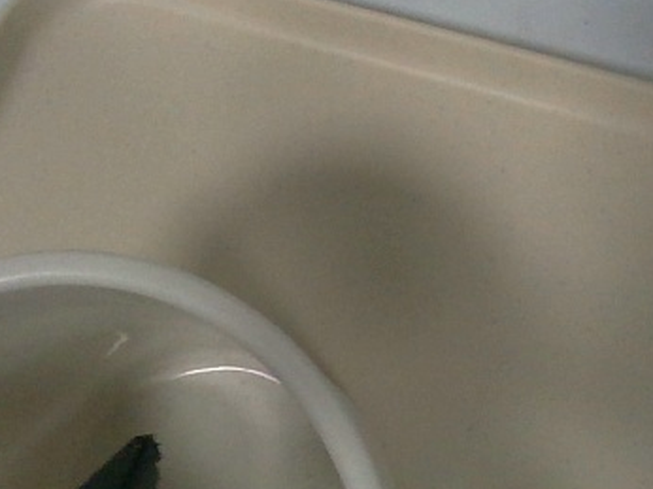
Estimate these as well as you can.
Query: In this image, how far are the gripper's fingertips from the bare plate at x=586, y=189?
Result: 0.11m.
